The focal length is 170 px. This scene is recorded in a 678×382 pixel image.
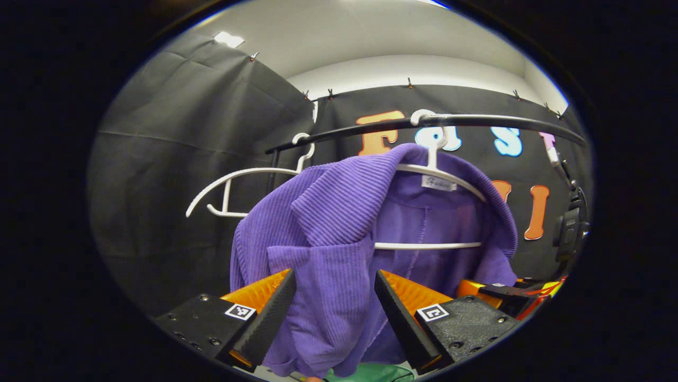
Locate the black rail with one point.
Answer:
(477, 120)

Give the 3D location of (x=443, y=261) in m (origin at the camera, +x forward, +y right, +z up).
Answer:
(0.177, 0.141, -0.104)

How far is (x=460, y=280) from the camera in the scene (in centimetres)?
15.9

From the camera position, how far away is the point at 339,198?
0.432 feet

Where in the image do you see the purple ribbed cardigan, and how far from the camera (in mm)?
(328, 239), 124 mm

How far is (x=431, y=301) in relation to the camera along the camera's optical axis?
0.073 meters

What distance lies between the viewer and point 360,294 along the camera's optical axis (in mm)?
115

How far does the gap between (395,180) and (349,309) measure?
0.145m

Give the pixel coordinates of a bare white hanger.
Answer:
(243,172)

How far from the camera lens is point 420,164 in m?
0.163

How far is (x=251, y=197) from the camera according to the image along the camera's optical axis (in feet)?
2.011

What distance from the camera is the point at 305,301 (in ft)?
0.409

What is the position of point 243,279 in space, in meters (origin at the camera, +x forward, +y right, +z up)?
(0.128, -0.094, -0.098)

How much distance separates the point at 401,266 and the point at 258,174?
25.88 inches

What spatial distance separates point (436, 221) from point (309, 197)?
0.149m

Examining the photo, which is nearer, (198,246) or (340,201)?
(340,201)

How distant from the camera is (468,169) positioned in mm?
155

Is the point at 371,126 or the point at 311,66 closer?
the point at 371,126

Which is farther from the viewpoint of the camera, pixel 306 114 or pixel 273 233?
pixel 306 114

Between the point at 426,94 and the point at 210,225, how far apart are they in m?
1.238
